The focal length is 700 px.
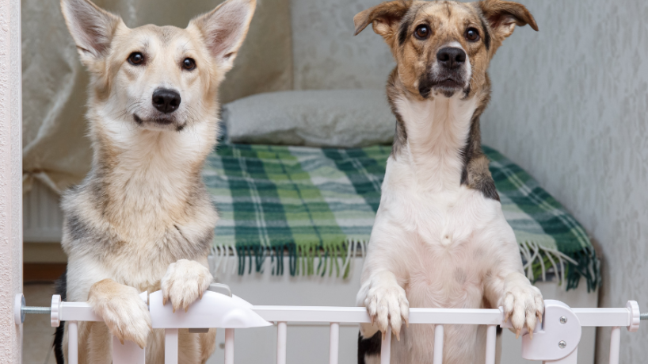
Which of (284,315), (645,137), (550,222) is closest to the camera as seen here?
(284,315)

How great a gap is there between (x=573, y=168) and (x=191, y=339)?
73.7 inches

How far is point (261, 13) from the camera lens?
14.6 feet

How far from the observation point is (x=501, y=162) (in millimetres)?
3504

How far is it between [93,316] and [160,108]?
0.50 metres

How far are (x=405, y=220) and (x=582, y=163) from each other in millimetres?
1373

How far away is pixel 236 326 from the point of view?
116 cm

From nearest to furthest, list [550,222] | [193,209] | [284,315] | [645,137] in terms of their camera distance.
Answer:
[284,315], [193,209], [645,137], [550,222]

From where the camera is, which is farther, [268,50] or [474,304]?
[268,50]

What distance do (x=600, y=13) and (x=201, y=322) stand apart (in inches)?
80.9

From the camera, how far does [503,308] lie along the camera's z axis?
4.14 feet

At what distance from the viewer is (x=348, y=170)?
343 centimetres

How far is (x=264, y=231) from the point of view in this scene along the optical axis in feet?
7.92

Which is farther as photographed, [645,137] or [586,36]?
[586,36]

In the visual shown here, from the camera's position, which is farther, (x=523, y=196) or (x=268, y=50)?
(x=268, y=50)

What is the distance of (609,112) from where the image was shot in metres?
2.47

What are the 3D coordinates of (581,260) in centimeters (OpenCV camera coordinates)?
(87, 26, 235)

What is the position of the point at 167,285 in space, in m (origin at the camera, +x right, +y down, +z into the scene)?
(-0.26, 0.17, 1.17)

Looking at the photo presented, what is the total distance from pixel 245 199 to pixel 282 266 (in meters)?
0.63

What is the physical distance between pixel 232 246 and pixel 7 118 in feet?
4.04

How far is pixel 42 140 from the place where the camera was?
3917mm

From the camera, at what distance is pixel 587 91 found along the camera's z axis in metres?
2.68

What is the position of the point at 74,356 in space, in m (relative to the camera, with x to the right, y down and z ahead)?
(-0.42, 0.29, 1.15)
